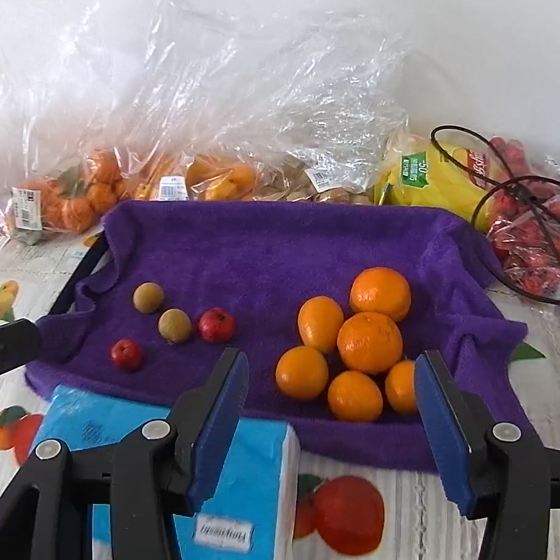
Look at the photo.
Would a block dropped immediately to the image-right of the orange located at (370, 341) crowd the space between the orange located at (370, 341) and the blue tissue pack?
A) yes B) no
B)
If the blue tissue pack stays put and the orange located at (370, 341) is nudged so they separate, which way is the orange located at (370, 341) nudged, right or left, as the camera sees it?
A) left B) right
B)
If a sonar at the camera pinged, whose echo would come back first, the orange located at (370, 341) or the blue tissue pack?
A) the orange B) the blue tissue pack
B)
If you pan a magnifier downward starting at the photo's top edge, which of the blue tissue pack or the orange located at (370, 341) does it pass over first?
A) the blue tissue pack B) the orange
B)
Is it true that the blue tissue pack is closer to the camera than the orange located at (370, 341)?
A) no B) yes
B)
